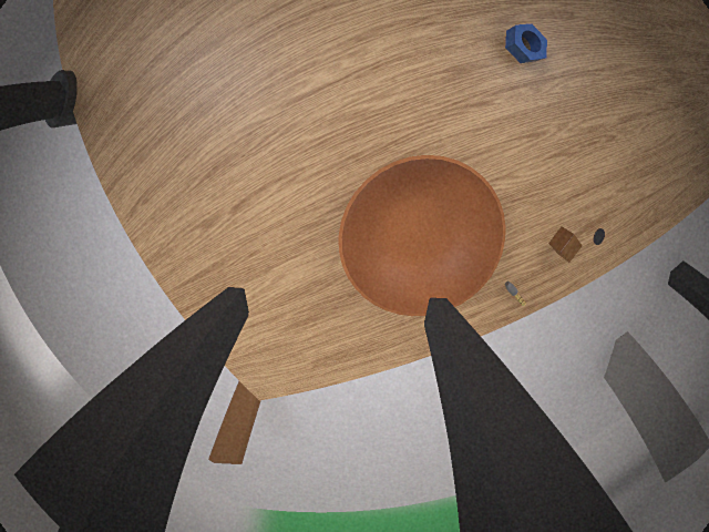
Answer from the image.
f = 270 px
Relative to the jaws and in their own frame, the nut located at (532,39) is 0.183 meters to the right, 0.202 meters up and 0.153 meters forward.
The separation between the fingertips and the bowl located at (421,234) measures 0.175 meters.
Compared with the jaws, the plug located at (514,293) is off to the right.
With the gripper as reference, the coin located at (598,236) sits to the right.
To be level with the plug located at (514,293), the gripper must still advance 0.152 meters.
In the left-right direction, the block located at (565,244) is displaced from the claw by 0.246 meters to the right.
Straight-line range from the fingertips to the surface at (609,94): 0.400 meters.
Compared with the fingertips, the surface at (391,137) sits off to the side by 0.038 meters to the right.
